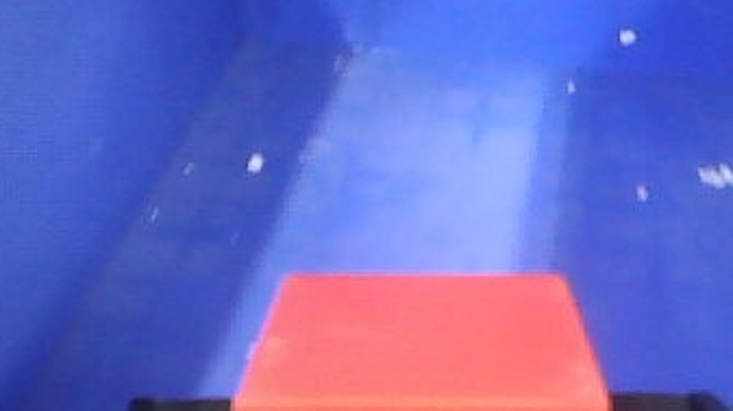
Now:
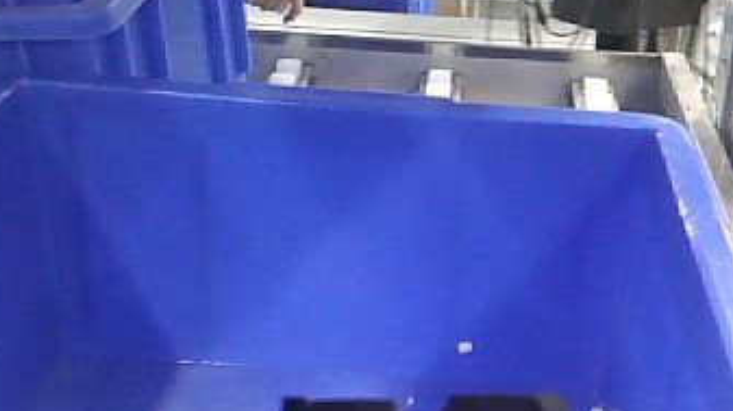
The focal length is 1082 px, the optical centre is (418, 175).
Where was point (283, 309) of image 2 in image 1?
out of view
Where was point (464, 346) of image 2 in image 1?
[627, 36]
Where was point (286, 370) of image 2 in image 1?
[453, 57]
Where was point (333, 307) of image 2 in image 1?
out of view
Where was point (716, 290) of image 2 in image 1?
out of view
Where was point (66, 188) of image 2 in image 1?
out of view
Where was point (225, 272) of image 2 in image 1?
out of view
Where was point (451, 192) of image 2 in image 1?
out of view
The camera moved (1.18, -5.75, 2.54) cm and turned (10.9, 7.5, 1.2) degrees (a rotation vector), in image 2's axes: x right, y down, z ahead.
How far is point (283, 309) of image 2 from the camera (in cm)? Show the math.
In image 1: out of view, so can't triangulate
Depth by eye: about 59.9 cm
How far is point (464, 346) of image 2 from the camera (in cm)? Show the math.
In image 1: (627, 36)
Lens distortion: small
With the camera's turn undone = (627, 36) rotated by (-10.9, -7.5, -1.2) degrees = (481, 241)
Disparity in y = 241 - 346 = -105 px
Pixels from centre = 241 - 175 = 66 px
Depth = (focal length * move down - pixels from centre * move ahead) / disparity = (1082 * (-5.75) - 66 * 2.54) / (-105) = (-6221.5 - 167.64) / (-105) = -6389.14 / (-105) = 60.8 cm
